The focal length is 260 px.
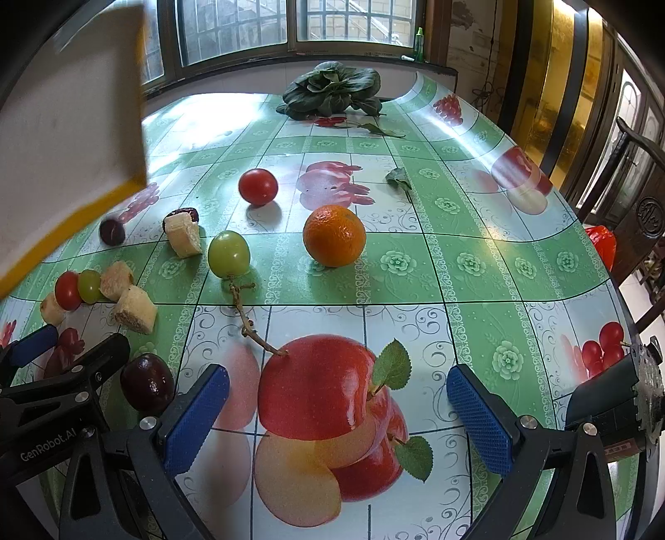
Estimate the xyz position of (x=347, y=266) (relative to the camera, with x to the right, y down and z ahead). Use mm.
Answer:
(8, -17, 152)

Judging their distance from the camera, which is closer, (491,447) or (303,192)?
(491,447)

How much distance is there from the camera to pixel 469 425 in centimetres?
8.3

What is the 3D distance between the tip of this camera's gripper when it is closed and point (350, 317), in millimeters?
26

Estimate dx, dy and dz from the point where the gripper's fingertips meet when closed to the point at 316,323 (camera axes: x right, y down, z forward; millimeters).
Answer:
(-11, -22, 1)

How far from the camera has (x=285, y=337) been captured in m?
0.125

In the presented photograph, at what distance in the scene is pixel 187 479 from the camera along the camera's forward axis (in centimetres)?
8.0

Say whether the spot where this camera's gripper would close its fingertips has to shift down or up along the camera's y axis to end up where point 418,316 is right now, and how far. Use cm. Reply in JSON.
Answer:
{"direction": "up", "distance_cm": 2.5}

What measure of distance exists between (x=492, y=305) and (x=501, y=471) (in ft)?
0.344

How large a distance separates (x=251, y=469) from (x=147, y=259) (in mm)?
165

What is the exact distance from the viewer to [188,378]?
11.0 centimetres

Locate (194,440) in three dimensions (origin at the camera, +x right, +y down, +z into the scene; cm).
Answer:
(-5.0, 5.2, 7.0)

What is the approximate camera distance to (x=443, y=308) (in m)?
0.134

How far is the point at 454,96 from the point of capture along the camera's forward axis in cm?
26.6

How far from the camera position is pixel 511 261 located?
0.514 ft

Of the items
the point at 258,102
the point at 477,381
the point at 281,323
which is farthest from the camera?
the point at 258,102

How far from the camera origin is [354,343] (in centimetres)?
12.3

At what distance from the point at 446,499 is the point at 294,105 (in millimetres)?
464

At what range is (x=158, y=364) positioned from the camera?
0.096 metres

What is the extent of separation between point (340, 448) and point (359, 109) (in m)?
0.492

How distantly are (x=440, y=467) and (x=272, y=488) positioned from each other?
0.072m

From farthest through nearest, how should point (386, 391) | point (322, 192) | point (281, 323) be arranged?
point (322, 192), point (281, 323), point (386, 391)

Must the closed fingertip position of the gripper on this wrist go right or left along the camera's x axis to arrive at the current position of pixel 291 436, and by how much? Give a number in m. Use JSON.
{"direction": "left", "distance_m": 0.020}

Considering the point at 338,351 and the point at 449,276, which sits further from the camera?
the point at 449,276

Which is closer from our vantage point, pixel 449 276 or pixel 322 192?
pixel 449 276

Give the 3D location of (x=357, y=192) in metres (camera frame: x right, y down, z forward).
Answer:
(0.019, -0.084, 0.200)

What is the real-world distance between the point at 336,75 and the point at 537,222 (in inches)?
14.24
